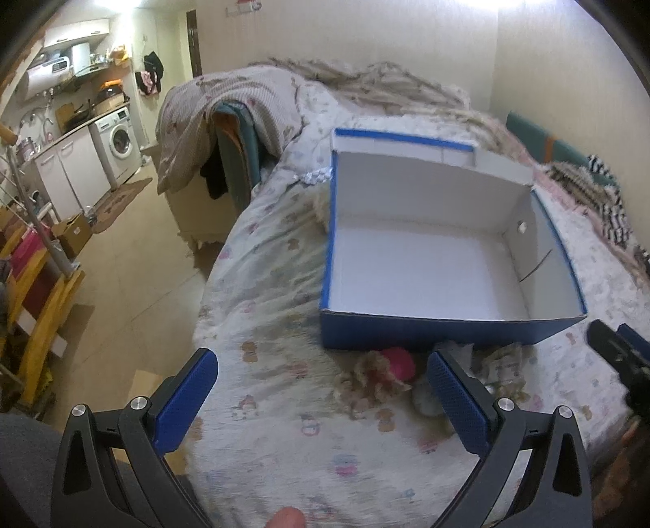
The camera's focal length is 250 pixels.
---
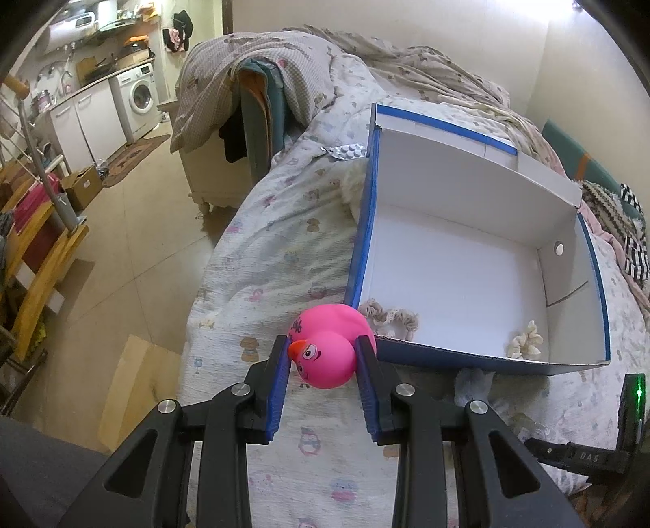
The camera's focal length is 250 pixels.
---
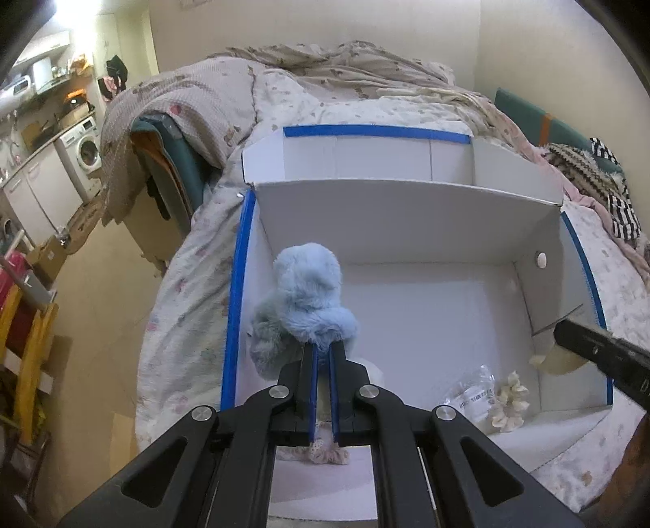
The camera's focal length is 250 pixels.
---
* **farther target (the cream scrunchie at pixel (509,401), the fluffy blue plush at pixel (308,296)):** The cream scrunchie
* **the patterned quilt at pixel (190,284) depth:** 31.1 centimetres
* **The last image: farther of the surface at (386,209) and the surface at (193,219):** The surface at (193,219)
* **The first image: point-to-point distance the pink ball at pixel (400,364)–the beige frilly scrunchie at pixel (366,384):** 4.8 centimetres
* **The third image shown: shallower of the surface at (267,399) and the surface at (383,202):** The surface at (267,399)
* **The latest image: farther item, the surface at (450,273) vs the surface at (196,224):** The surface at (196,224)
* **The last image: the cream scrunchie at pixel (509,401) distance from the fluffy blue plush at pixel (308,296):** 25.4 centimetres
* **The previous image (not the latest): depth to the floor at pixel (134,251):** 95.1 centimetres
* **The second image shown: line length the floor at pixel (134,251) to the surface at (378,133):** 119.6 centimetres
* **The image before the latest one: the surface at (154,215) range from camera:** 109.4 centimetres
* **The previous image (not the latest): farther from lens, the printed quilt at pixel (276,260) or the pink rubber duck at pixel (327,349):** The printed quilt
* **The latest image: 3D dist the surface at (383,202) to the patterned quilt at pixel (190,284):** 26.7 centimetres
